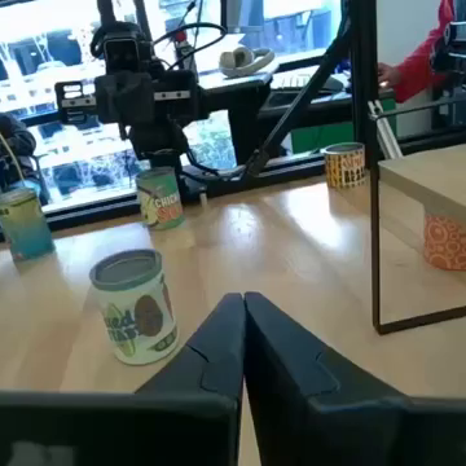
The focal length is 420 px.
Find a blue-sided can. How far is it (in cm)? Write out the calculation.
Pixel: (17, 206)
Edge pixels: (11, 192), (35, 257)
Apparent size = sqrt((35 - 11)**2 + (257 - 192)**2) = 69 px
Actual size ~ 10.7 cm
Depth = focal length * actual size / apparent size = 420 * 10.7 / 69 = 65.1 cm
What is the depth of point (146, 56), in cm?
57.2
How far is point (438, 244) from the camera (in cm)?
41.6
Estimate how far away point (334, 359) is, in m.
0.069
